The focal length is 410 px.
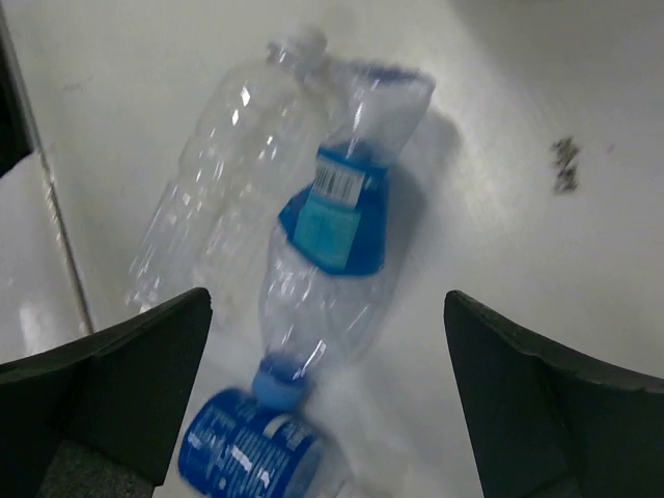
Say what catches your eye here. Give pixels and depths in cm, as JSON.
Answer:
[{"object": "blue-labelled bottle", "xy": [332, 239], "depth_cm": 20.2}]

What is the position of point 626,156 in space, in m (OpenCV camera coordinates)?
(0.145, -0.046, 0.205)

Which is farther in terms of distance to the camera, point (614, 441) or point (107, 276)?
point (107, 276)

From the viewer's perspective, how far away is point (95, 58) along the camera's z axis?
372 millimetres

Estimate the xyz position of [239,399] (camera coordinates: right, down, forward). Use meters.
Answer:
(-0.063, 0.095, 0.251)

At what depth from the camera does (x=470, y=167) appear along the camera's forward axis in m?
0.235

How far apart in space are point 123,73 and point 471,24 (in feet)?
0.967

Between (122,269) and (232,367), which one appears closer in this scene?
(232,367)

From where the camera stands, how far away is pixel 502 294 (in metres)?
0.226

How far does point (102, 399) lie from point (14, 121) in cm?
46.4

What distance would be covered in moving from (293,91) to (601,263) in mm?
219

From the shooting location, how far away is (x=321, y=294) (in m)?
0.256

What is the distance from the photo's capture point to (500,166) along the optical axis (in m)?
0.229

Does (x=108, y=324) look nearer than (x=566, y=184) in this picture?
No

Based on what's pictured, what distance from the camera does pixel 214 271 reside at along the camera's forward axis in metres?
0.307

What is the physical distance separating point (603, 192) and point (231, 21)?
11.06 inches

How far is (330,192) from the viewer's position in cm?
19.1

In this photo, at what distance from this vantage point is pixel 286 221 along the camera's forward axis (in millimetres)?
229
